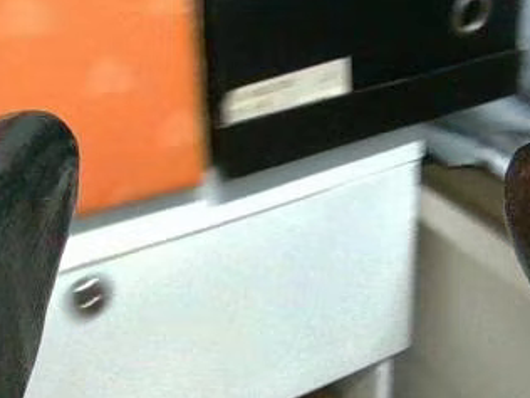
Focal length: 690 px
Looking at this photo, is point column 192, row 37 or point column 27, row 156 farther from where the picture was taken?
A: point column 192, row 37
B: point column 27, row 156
A: point column 192, row 37
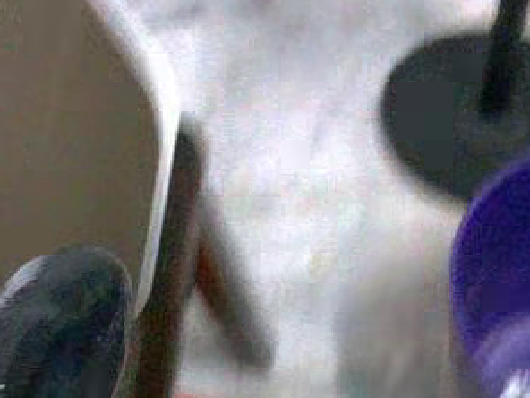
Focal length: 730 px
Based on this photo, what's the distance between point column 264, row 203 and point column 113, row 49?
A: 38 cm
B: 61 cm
B: 61 cm
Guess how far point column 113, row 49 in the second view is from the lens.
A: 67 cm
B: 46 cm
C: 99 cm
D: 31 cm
D: 31 cm
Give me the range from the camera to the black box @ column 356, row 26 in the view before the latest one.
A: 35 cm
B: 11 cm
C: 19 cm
A: 35 cm
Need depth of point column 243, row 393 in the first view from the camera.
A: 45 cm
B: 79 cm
A: 45 cm
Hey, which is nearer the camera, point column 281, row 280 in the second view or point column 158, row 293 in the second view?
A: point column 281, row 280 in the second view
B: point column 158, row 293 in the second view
B: point column 158, row 293 in the second view
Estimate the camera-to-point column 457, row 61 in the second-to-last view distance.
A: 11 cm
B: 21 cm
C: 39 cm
C: 39 cm
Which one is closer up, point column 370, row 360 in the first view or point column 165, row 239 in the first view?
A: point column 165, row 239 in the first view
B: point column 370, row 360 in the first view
A: point column 165, row 239 in the first view
